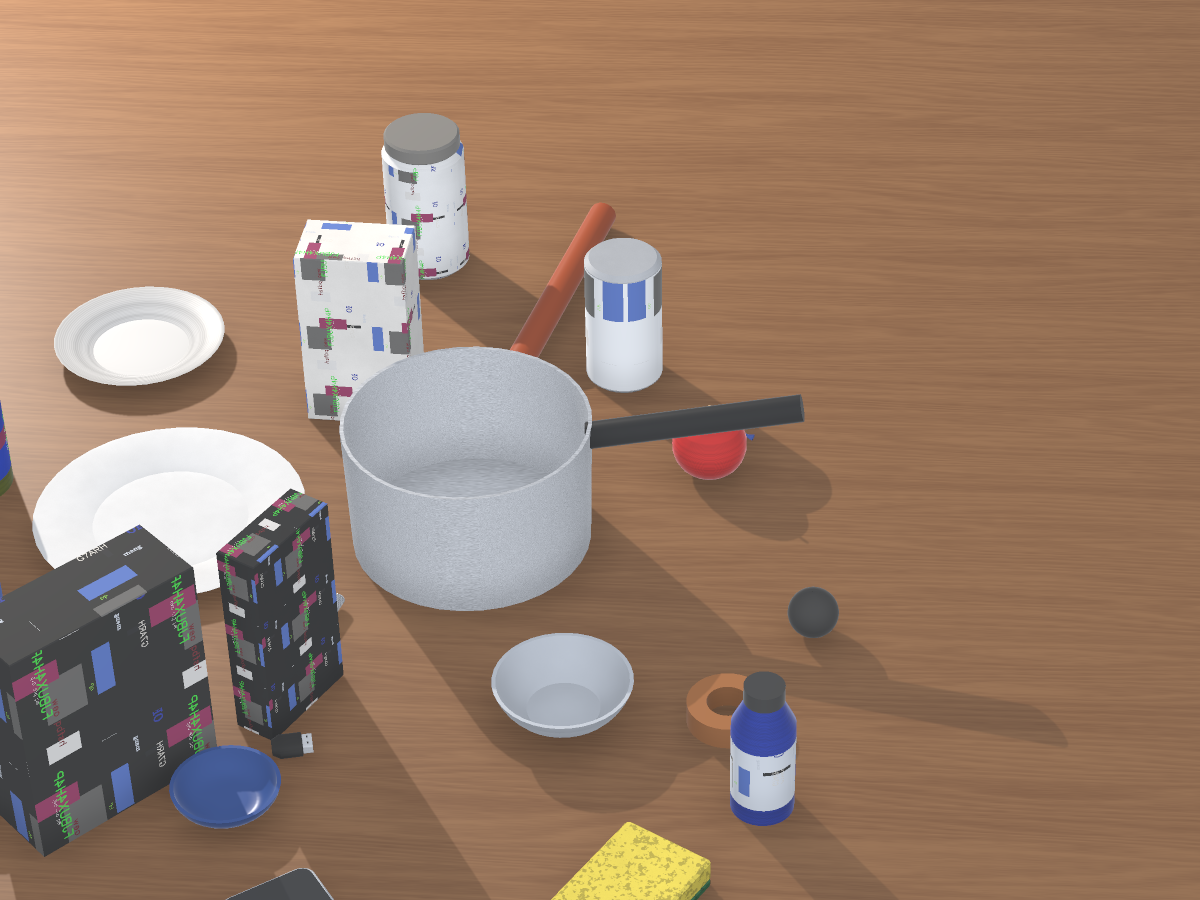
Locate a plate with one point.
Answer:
(162, 495)

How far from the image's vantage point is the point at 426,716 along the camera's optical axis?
7.418 feet

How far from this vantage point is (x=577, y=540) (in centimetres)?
238.0

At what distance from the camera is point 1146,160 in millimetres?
2859

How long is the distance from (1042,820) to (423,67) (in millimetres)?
1189

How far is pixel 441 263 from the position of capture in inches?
106.52

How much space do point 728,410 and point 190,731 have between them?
0.487 meters

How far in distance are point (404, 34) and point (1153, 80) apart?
0.761 metres

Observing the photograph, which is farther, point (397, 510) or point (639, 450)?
point (639, 450)

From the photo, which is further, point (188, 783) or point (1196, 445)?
point (1196, 445)

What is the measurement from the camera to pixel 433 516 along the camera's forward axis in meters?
2.297

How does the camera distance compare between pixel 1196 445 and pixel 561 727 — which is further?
pixel 1196 445

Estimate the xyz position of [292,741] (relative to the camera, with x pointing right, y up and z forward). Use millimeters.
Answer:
(-229, -217, 2224)

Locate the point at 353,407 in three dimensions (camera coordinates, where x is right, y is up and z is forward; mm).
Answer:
(-197, 34, 2392)

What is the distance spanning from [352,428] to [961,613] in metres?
0.507

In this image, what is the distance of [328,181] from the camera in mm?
2855

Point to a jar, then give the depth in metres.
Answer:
(428,189), 2.654 metres

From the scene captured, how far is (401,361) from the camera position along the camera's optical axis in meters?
2.427

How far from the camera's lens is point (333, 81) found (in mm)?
3002
